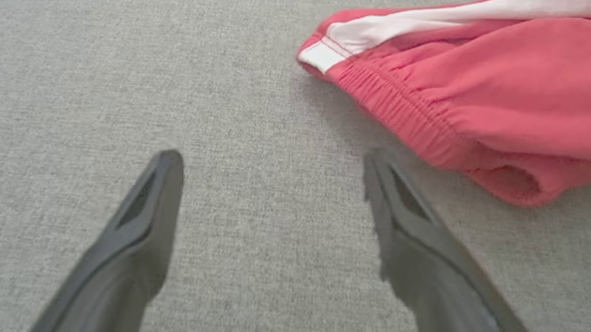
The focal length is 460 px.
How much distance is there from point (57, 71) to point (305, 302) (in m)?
0.17

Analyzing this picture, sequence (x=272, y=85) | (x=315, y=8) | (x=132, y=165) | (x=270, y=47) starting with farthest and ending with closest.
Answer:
1. (x=315, y=8)
2. (x=270, y=47)
3. (x=272, y=85)
4. (x=132, y=165)

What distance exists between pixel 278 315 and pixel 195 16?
0.604 ft

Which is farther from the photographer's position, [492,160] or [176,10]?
[176,10]

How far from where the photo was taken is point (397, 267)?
8.6 centimetres

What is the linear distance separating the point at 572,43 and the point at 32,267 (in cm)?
24.7

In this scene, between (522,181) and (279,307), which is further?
(522,181)

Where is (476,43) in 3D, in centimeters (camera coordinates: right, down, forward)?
(7.6, -5.2, 19.3)

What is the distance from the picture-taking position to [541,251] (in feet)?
0.61

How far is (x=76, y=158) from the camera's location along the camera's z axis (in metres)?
0.19

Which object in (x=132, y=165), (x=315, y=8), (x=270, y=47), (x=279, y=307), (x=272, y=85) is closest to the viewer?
(x=279, y=307)

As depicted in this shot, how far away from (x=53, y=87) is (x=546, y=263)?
9.01 inches

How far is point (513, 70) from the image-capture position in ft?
0.60

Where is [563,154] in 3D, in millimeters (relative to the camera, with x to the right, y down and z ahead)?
(98, -5, 172)

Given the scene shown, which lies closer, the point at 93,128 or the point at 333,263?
the point at 333,263

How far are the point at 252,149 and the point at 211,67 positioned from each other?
6.0 cm

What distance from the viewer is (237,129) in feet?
0.68

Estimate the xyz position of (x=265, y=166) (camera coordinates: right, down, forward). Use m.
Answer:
(-0.013, 0.000, 0.196)

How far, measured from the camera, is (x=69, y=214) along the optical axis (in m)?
0.17

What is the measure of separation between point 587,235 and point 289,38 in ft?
0.56

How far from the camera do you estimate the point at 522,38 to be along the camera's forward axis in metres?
0.21

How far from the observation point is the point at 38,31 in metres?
0.24

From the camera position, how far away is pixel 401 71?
0.18 metres
